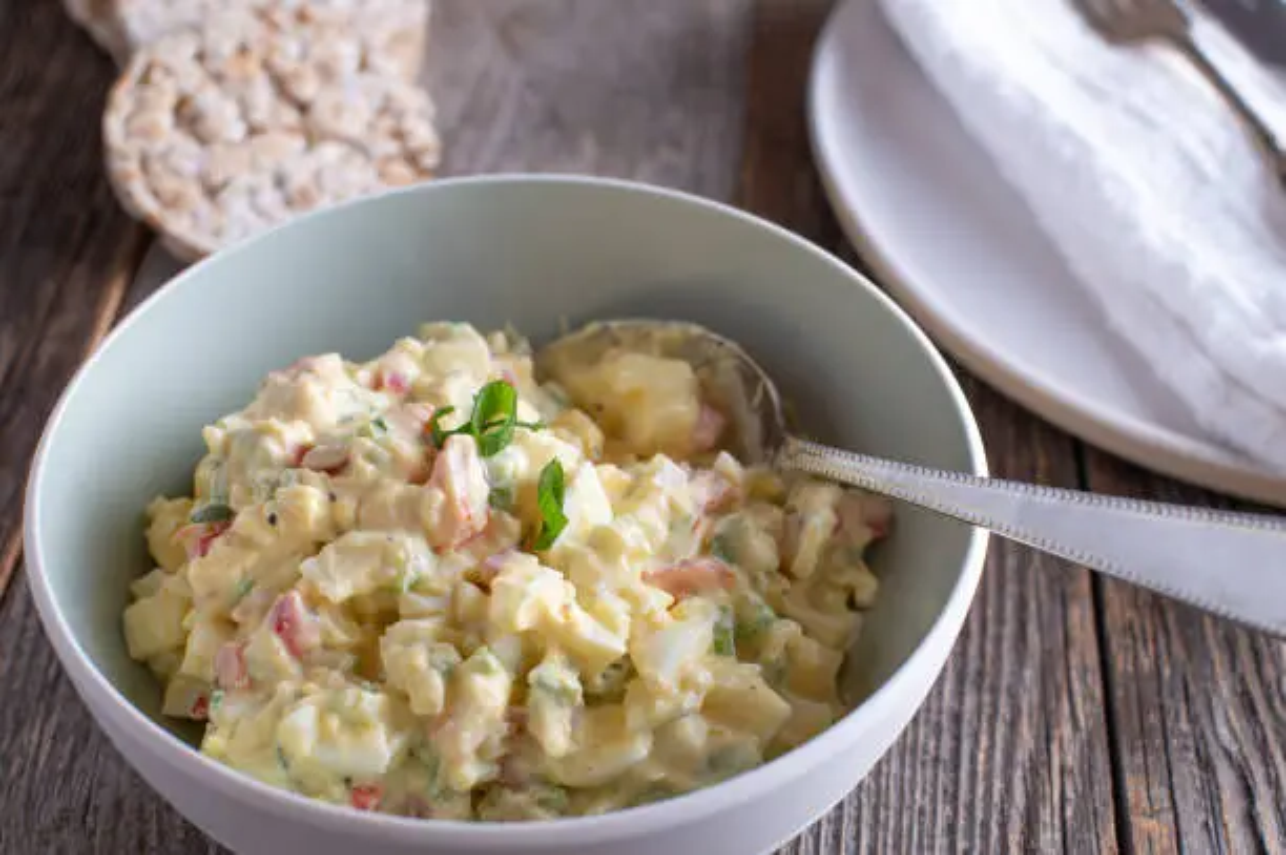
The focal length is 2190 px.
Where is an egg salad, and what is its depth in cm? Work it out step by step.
Position in the image: (496, 589)
Opposite edges: (143, 576), (875, 595)
Apparent size = sqrt((875 - 143)^2 + (595 - 576)^2) = 732 px
Real size: about 11.6 cm
Distance from the camera = focal length * real size / apparent size = 2190 * 11.6 / 732 = 34.7 cm
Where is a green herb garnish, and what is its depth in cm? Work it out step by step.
Position in the image: (486, 421)
Opposite edges: (431, 435), (543, 425)
Apparent size = sqrt((543 - 431)^2 + (435 - 425)^2) = 112 px
Real size: about 1.8 cm
Distance from the camera = focal length * real size / apparent size = 2190 * 1.8 / 112 = 35.2 cm
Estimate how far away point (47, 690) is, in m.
0.395
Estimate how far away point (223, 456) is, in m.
0.366
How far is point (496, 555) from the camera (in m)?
0.344
